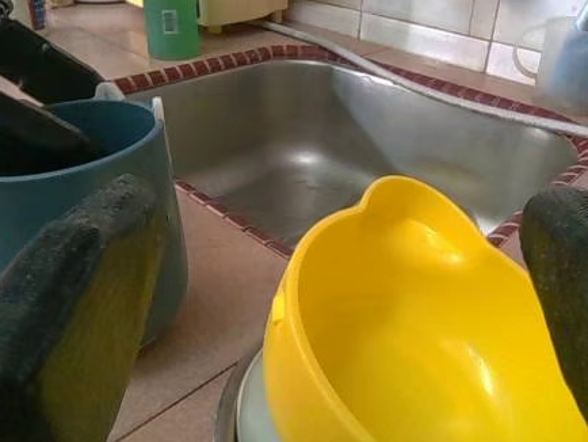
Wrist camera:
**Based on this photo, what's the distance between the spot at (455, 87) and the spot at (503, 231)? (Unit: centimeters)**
27.2 centimeters

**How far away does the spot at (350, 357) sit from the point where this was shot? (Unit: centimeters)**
19.9 centimeters

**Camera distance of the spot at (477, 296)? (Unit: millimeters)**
207 millimeters

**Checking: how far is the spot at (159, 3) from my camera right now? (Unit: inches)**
23.0 inches

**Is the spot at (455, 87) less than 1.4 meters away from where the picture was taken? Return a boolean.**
True

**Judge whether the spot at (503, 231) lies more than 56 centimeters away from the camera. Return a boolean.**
False

